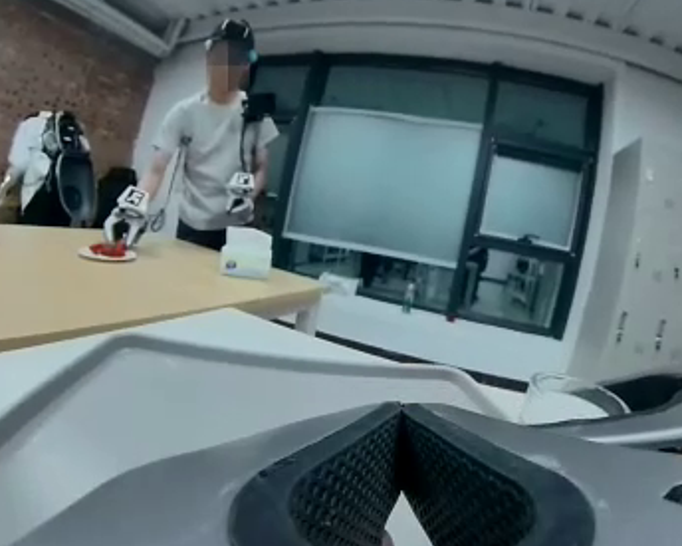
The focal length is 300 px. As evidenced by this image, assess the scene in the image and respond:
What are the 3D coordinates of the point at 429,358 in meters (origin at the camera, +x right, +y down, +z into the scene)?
(0.648, 0.650, 2.145)

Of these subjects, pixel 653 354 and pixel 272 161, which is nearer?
pixel 653 354

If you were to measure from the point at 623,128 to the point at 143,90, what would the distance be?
182.08 inches

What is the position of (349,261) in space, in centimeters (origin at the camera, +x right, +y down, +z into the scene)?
(7.6, -10.3, 261.1)

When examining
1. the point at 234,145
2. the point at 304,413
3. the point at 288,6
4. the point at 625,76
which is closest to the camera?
the point at 304,413

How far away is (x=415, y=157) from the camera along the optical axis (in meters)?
2.30

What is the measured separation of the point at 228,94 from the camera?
104.7cm

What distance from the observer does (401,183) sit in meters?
2.37

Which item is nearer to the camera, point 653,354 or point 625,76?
point 653,354

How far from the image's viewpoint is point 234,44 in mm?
875

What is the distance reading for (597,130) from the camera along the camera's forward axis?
1.70 metres

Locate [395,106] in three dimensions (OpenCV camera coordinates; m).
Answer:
(0.444, -1.462, 2.367)

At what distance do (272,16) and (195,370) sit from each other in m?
3.15

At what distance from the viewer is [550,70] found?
1.74 meters

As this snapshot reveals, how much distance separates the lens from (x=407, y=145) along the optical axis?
2318 mm

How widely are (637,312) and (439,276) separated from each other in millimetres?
1447

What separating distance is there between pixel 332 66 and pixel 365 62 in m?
0.35

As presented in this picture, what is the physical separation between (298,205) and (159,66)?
249.2cm

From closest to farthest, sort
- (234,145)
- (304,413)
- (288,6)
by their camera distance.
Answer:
(304,413) < (234,145) < (288,6)

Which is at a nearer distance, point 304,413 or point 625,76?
point 304,413

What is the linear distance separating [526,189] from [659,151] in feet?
3.36

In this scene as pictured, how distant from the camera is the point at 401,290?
2.48m

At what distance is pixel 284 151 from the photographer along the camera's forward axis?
269.9cm
